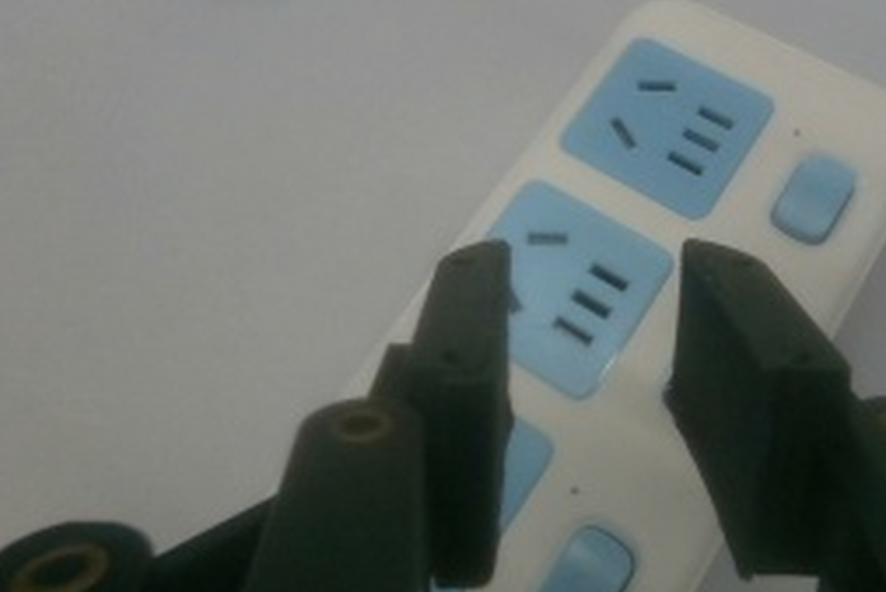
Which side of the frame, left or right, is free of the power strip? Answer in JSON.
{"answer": "left"}
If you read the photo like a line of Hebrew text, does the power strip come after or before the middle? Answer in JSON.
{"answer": "before"}
